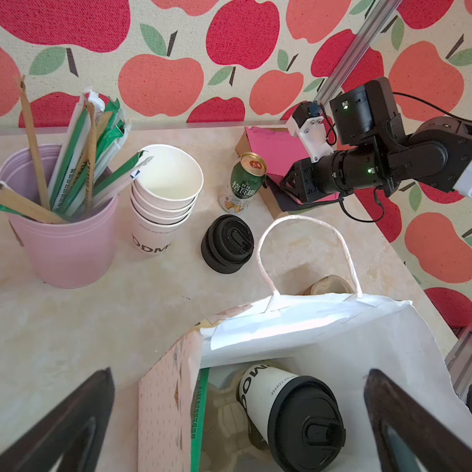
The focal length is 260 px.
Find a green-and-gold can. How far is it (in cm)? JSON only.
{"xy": [250, 169], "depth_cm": 47.4}
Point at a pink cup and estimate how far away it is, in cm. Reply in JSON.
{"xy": [72, 251], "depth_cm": 30.1}
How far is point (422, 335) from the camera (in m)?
0.233
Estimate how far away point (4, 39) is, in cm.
38.2
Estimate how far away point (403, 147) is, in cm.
31.1
